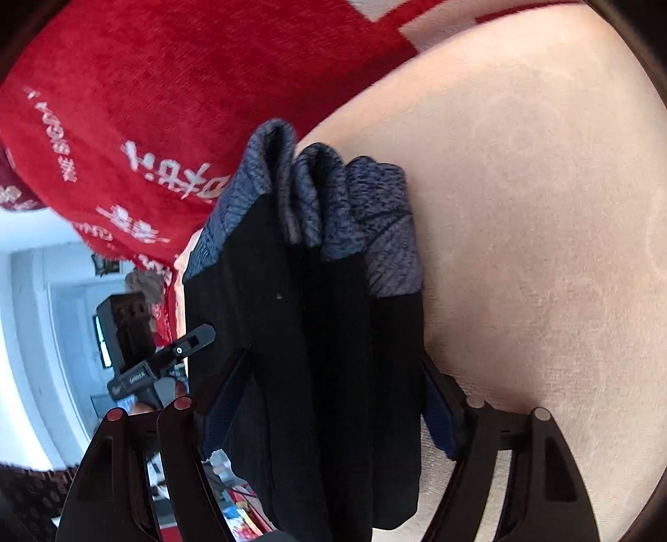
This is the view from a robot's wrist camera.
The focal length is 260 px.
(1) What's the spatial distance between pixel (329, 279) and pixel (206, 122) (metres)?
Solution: approx. 0.149 m
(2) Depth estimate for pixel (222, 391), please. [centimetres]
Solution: approx. 7.7 cm
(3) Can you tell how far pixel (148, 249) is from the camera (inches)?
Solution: approx. 26.0 in
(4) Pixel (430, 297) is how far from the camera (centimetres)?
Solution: approx. 9.6 cm
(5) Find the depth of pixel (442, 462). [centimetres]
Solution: approx. 8.3 cm
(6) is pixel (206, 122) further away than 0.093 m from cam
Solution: yes
